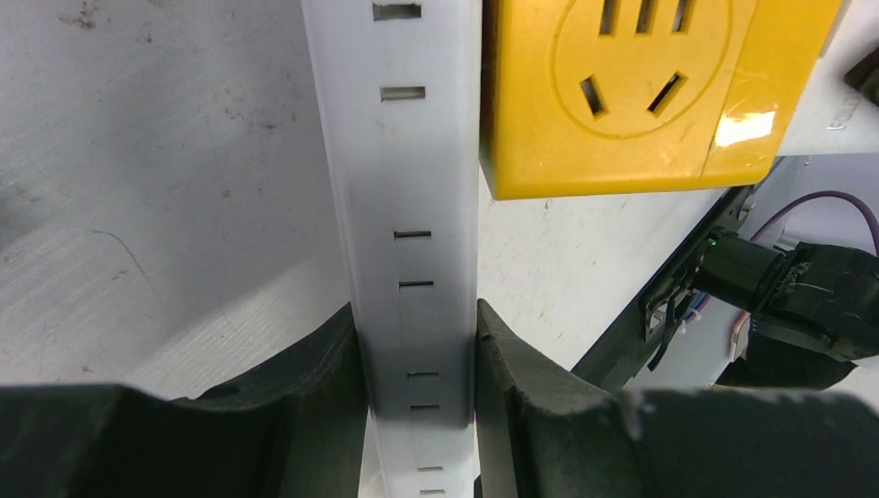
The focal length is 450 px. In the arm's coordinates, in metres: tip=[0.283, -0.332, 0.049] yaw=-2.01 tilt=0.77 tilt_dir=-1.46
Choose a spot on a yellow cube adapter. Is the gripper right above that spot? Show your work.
Yellow cube adapter: pixel (642, 90)
Going straight down, the gripper lands at: (359, 258)
Offset right in the image ~ 0.011 m
Offset up in the image ~ 0.074 m
Image right, in the arm's axes = (cos(yaw), sin(yaw)) = (cos(-2.01), sin(-2.01)) = (-0.425, -0.905)
Image up, in the arm's axes = (-sin(yaw), cos(yaw)) = (0.905, -0.425)
Move = offset right * image right + offset up * image up = 0.011 * (-0.425, -0.905) + 0.074 * (0.905, -0.425) = (0.062, -0.041) m
Target = tip + move = (0.283, -0.332) + (0.062, -0.041) = (0.345, -0.373) m
Distance to move = sqrt(0.062**2 + (-0.041)**2) = 0.074 m
Lined up (within 0.02 m)? 0.074 >= 0.02, so no
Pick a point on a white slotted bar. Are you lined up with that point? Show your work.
White slotted bar: pixel (395, 66)
Going straight down, the gripper lands at: (359, 258)
Offset right in the image ~ -0.025 m, ignoring height (the point only appears right of the landing spot because of the viewpoint)
Offset up in the image ~ 0.078 m
Image right, in the arm's axes = (cos(yaw), sin(yaw)) = (cos(-2.01), sin(-2.01)) = (-0.425, -0.905)
Image up, in the arm's axes = (-sin(yaw), cos(yaw)) = (0.905, -0.425)
Move = offset right * image right + offset up * image up = -0.025 * (-0.425, -0.905) + 0.078 * (0.905, -0.425) = (0.081, -0.011) m
Target = tip + move = (0.283, -0.332) + (0.081, -0.011) = (0.364, -0.343) m
Distance to move = sqrt(0.081**2 + (-0.011)**2) = 0.082 m
Lined up (within 0.02 m)? 0.082 >= 0.02, so no
